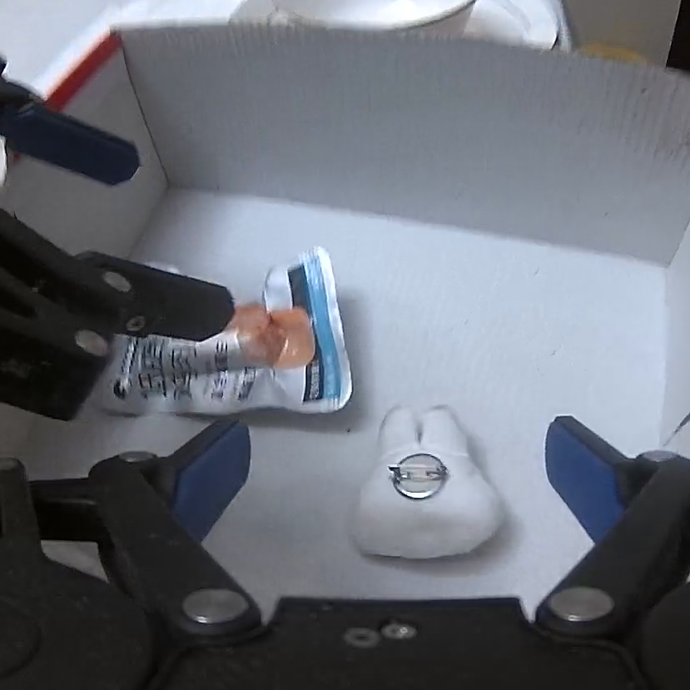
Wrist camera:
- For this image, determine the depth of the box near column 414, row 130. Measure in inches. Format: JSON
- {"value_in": 11}
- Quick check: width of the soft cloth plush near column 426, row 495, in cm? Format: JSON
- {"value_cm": 4}
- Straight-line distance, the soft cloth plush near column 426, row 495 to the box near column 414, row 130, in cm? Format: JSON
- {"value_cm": 15}
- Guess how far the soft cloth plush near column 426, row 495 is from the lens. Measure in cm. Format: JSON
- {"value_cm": 20}
